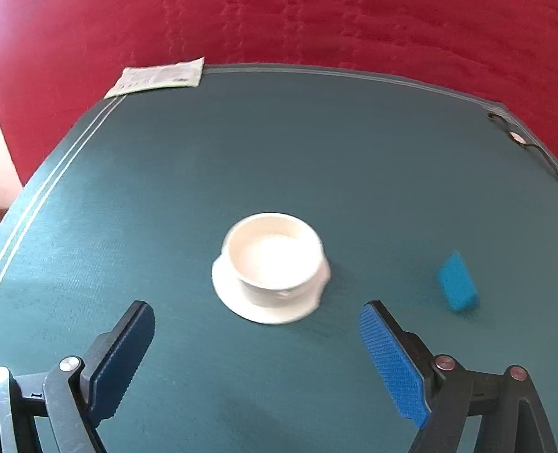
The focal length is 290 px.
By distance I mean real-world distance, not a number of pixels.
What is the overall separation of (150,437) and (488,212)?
299 millimetres

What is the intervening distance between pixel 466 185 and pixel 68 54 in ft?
2.213

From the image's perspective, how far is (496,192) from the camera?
0.781ft

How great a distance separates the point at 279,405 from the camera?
0.379ft

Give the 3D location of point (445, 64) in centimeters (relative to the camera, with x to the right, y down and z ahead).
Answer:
(32.9, -31.0, 42.8)

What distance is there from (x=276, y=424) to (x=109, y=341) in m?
0.083

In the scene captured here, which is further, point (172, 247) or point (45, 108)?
point (45, 108)

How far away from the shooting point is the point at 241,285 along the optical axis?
13.8cm

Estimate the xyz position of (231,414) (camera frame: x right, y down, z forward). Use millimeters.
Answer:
(-20, 86, 111)

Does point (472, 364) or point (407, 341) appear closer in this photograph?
point (407, 341)

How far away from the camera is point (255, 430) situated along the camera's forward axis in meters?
0.106

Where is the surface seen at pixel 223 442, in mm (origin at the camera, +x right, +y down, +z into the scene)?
(-23, 96, 101)

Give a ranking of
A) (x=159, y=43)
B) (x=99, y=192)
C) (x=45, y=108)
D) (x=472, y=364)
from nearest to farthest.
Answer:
1. (x=472, y=364)
2. (x=99, y=192)
3. (x=159, y=43)
4. (x=45, y=108)

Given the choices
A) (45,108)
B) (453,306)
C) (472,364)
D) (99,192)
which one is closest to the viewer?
(472,364)

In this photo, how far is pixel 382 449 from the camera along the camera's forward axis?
0.100 m

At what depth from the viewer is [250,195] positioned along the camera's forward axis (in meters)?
0.210

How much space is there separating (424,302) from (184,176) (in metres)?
0.196

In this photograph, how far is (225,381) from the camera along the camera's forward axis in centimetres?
12.2

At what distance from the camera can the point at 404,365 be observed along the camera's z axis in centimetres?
7.4

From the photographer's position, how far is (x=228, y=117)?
0.955 feet

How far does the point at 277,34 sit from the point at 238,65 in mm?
87

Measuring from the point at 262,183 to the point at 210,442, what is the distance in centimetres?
17.7

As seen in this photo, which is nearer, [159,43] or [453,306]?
[453,306]
